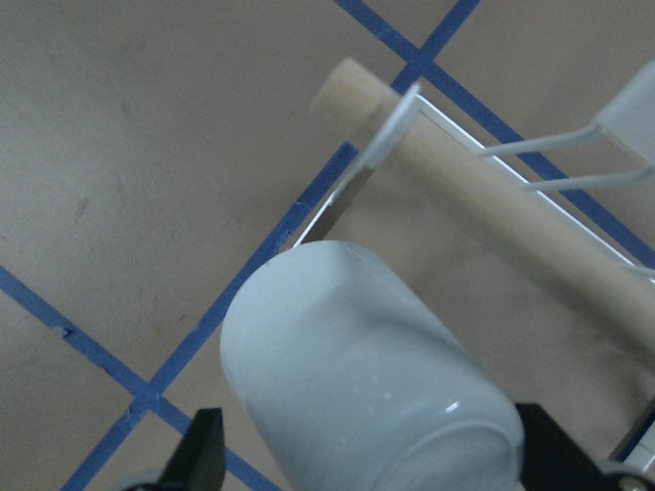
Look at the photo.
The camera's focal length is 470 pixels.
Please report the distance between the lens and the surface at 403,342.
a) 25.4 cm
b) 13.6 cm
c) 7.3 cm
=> b)
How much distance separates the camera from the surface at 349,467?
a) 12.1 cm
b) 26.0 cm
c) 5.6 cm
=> a)
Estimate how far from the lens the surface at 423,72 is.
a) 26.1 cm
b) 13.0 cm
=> a)
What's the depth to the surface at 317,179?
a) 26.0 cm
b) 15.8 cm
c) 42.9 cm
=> a)
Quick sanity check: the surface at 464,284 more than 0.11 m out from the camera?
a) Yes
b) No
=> a)
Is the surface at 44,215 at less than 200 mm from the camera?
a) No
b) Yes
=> a)
